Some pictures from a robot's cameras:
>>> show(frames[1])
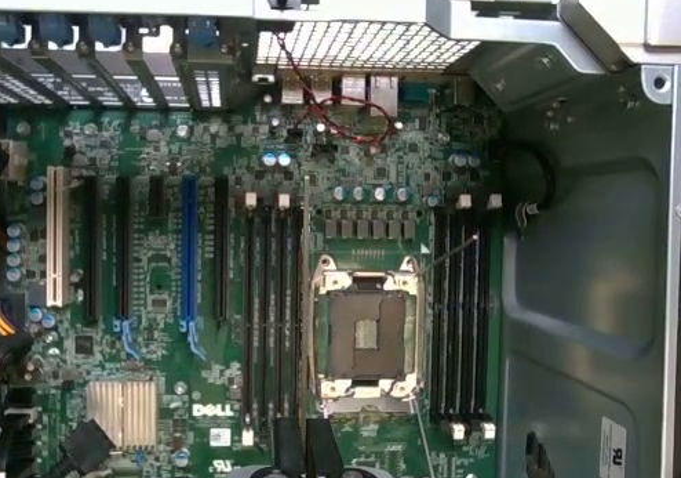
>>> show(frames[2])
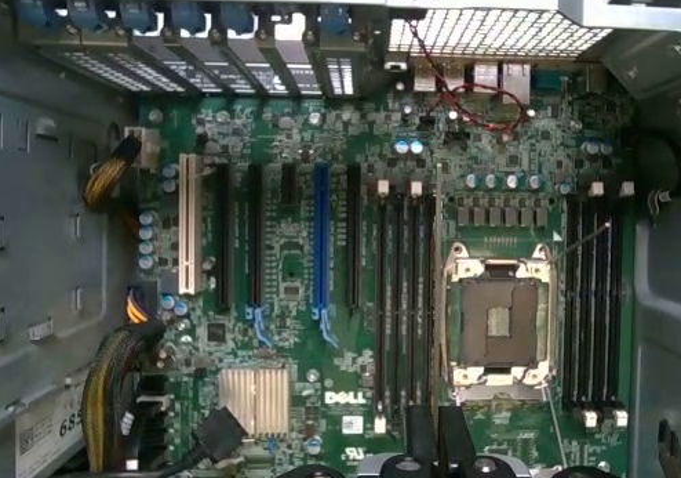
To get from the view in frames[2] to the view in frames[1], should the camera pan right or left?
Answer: right
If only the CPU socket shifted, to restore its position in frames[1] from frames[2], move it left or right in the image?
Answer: left
